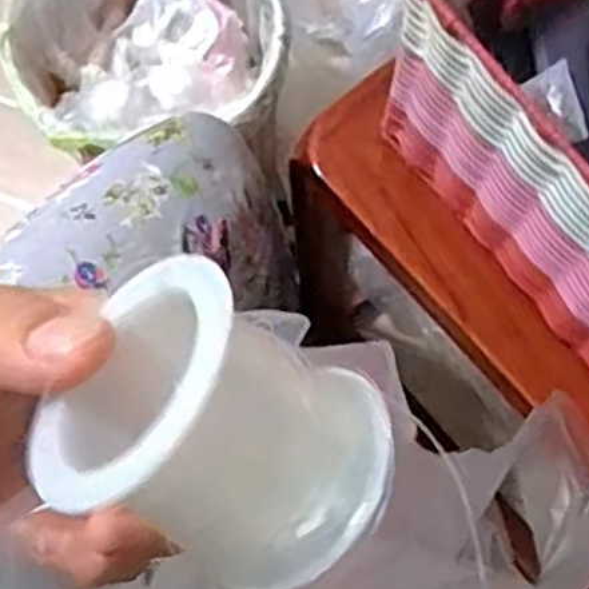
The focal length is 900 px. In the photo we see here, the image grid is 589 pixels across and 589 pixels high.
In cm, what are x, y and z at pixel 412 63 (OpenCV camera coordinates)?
(6.4, -12.5, 49.9)

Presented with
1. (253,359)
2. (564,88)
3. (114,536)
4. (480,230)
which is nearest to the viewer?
(253,359)

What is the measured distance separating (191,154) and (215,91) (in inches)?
14.98

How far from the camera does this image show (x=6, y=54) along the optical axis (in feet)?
2.71

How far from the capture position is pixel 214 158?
519 mm

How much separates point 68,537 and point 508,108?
0.31 meters

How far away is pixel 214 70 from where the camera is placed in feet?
2.93

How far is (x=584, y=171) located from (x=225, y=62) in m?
0.56

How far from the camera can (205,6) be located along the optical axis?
0.92 meters

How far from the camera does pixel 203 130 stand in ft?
1.74

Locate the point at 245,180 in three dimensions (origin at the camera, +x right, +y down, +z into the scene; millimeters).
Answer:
(-29, -66, 535)

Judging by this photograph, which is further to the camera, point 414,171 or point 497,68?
point 414,171

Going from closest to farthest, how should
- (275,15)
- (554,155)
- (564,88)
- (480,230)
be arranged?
(554,155) → (564,88) → (480,230) → (275,15)

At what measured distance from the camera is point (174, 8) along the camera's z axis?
2.974ft

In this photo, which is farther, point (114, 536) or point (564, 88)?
point (564, 88)

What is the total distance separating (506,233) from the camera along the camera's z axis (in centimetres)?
51.3

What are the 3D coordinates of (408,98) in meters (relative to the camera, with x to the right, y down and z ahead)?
(0.066, -0.113, 0.527)

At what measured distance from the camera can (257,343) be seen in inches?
6.18

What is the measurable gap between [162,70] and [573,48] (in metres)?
0.46

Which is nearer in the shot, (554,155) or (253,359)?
(253,359)

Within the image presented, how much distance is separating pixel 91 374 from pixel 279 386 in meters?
0.04

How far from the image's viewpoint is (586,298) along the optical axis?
1.550ft

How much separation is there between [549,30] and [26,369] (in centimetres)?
43.6
